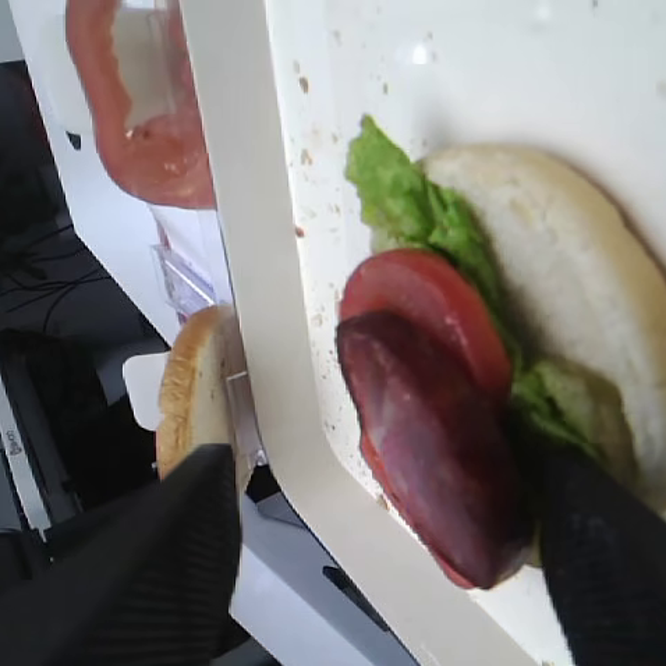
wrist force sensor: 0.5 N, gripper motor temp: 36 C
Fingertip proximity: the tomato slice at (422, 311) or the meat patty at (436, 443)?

The meat patty.

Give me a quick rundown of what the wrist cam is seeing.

Sandwich ingredients are on a white tray with crumbs scattered on it, including bread, green lettuce, red tomato and a dark reddish-brown piece. Dark gripper fingers show at the bottom, and more food pieces sit to the left beyond the tray's rim. Dark equipment and cables are in the background.

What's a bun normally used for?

Holding sandwich or burger fillings

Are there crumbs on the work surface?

Yes, small brown crumbs are scattered on it.

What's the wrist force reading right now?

0.5 N

